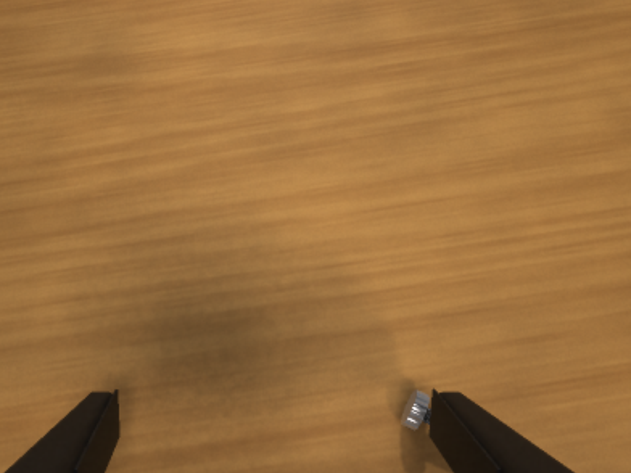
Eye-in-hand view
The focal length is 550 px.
- Between pixel (314,221) and pixel (387,457), which is at greater depth?
- Pixel (314,221).
- Between pixel (250,319) and pixel (470,53), which is at greater depth?
- Pixel (470,53).
- Between pixel (74,282) and pixel (564,172), which is at greater depth?
- Pixel (564,172).
- Checking: how far is pixel (250,319) from pixel (470,53)?
- 14.2 cm.
- Where along the depth axis is pixel (367,436), counting from the camera?
- 17.8 cm.
- If you measured straight from pixel (564,172) to pixel (314,221) with a ruler, what would you get?
- 9.4 cm.
- Report the point-to-point distance between pixel (367,436) and pixel (74,282).
- 11.4 cm.
